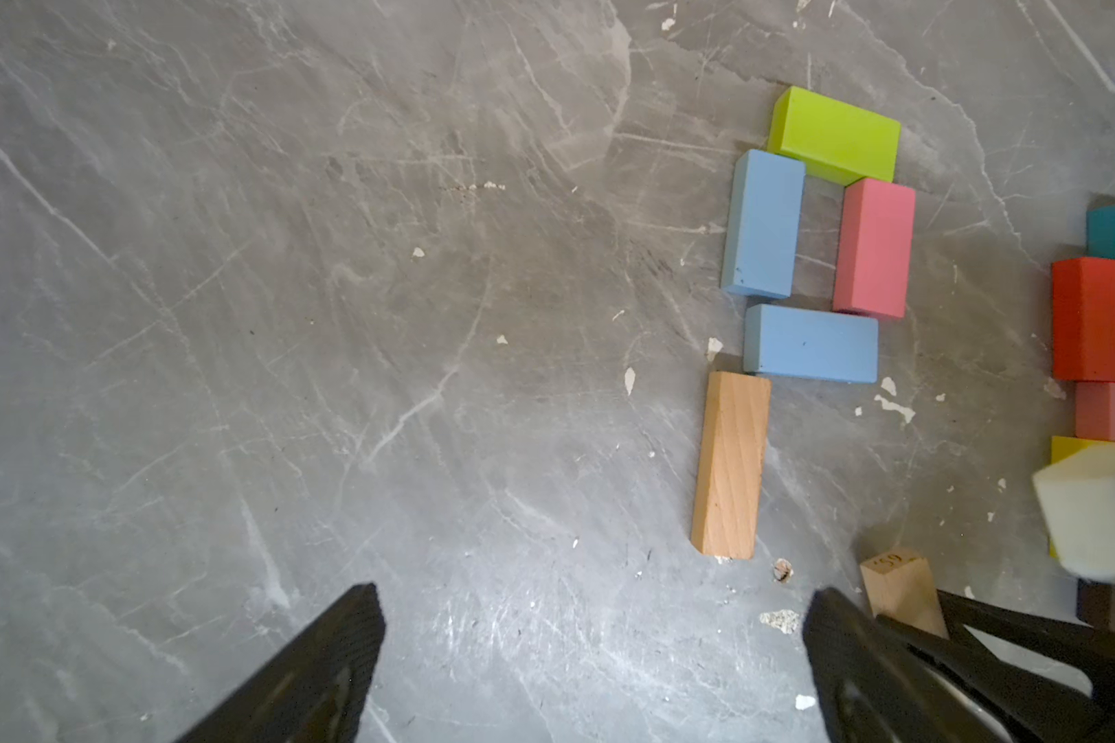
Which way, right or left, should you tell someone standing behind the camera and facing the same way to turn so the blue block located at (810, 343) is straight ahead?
Right.
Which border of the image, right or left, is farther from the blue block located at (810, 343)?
Left.
